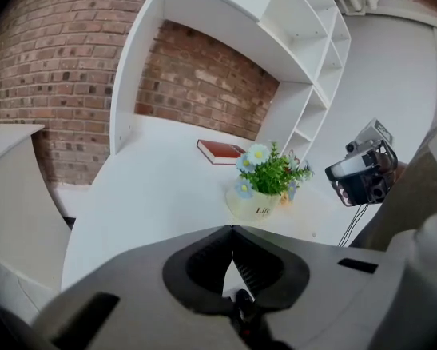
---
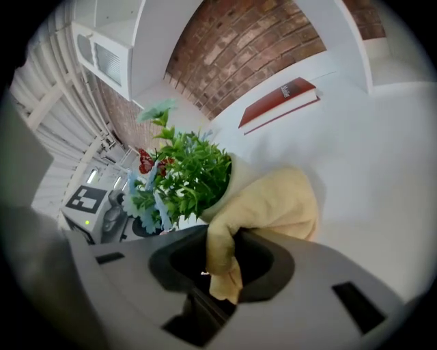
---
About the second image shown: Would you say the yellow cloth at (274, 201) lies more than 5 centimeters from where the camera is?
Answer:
yes
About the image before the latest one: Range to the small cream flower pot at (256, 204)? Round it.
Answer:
approximately 25 centimeters
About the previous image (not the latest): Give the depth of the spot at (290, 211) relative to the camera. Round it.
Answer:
approximately 36 centimeters
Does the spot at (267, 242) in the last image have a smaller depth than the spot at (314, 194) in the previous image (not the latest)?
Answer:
yes
